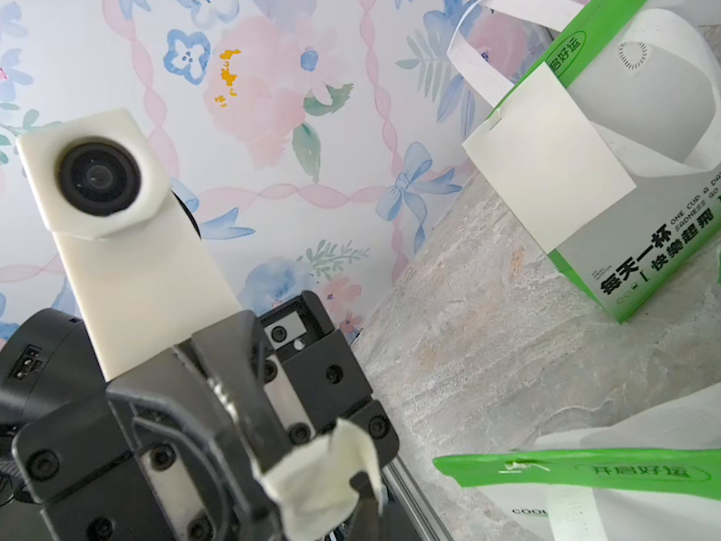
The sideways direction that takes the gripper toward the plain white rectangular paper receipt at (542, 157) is right.
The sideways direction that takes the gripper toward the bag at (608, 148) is right.
